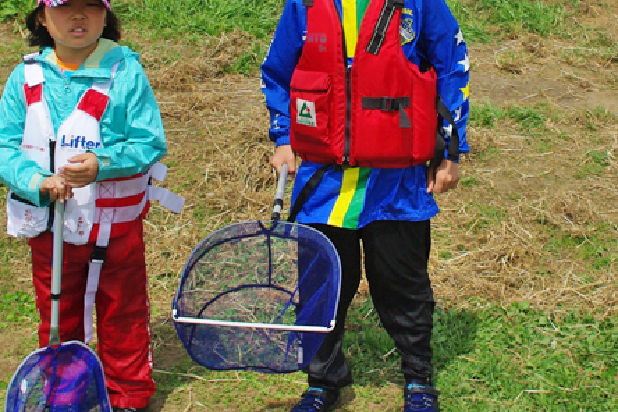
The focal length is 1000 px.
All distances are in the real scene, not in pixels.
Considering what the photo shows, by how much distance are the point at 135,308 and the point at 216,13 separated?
14.3ft

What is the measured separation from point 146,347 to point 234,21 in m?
4.23

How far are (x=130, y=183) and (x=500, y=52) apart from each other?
4.44m

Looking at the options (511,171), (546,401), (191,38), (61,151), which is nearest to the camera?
(61,151)

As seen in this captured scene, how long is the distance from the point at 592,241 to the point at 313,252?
76.0 inches

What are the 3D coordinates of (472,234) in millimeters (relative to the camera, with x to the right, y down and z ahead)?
(741, 125, 4664)

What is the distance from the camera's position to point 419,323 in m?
3.30

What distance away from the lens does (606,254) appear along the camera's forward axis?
447cm

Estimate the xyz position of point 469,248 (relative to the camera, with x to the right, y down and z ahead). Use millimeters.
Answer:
(709, 184, 4545)

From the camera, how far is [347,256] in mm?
3218

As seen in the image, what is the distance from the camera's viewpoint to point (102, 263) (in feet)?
10.1

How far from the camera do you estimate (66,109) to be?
2920 millimetres

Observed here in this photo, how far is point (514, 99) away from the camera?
245 inches

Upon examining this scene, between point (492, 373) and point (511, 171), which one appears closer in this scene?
point (492, 373)

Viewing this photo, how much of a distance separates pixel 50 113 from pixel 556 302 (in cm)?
222

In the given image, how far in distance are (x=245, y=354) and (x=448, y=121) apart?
920 millimetres

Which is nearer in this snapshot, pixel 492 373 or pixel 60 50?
pixel 60 50

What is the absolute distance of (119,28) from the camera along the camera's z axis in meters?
3.13

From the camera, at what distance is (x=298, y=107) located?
3013 millimetres

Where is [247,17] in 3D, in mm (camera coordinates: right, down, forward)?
(-452, -1378, 7237)

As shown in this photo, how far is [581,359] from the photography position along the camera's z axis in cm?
375

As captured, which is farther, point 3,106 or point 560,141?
point 560,141

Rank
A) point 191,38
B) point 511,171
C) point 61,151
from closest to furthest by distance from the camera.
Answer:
point 61,151 → point 511,171 → point 191,38
